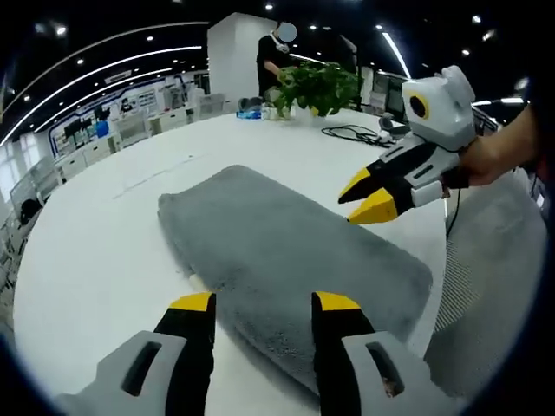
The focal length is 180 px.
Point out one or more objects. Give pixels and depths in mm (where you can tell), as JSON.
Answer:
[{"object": "grey towel", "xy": [286, 251], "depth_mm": 189}, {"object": "white round bench", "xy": [95, 251]}, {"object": "person", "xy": [277, 52]}]

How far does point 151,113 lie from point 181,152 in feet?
9.142

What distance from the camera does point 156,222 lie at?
9.68 inches

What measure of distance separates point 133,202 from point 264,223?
0.277 metres

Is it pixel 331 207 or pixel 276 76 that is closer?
pixel 331 207

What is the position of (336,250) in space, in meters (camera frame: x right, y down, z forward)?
(0.070, 0.042, 0.188)

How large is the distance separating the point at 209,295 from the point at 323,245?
0.137 metres

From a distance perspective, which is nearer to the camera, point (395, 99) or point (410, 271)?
point (410, 271)

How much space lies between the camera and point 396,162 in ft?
0.537

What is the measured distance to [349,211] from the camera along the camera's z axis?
0.854 ft

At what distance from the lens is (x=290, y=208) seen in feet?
0.813

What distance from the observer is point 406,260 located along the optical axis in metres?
0.167

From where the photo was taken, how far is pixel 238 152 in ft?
1.513

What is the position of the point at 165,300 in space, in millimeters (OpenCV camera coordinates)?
(-110, 92, 150)

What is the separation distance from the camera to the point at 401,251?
17.8 cm

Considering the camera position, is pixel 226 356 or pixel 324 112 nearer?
pixel 226 356

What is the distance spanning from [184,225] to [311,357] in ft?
0.678

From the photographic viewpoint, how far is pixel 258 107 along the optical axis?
0.830 m
